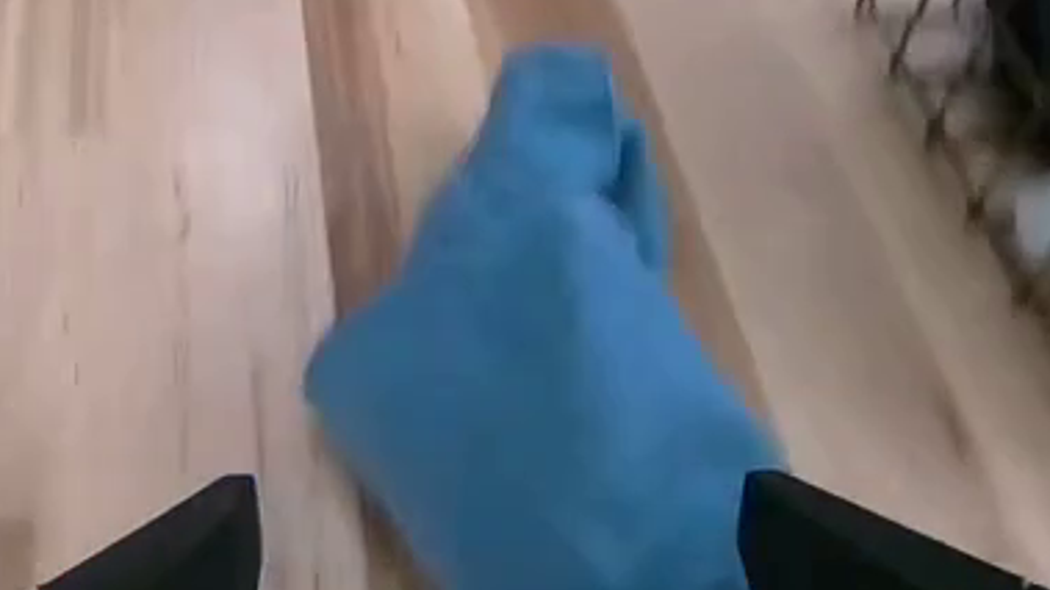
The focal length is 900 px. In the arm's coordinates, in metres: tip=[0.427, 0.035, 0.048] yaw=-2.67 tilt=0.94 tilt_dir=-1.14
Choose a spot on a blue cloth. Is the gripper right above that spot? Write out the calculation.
Blue cloth: at (547, 422)
Where the gripper would land: (500, 558)
Offset right in the image ≈ 0.007 m
Offset up in the image ≈ 0.020 m
Image right, in the arm's axes = (cos(yaw), sin(yaw)) = (cos(-2.67), sin(-2.67)) = (-0.891, -0.454)
Image up, in the arm's axes = (-sin(yaw), cos(yaw)) = (0.454, -0.891)
Move = offset right · image right + offset up · image up = 0.007 · (-0.891, -0.454) + 0.020 · (0.454, -0.891) = (0.003, -0.021) m
New position = tip + move = (0.427, 0.035) + (0.003, -0.021) = (0.430, 0.014) m
Distance to move = √(0.003² + (-0.021)²) = 0.021 m
Lined up (within 0.02 m)? 0.021 ≥ 0.02, so no
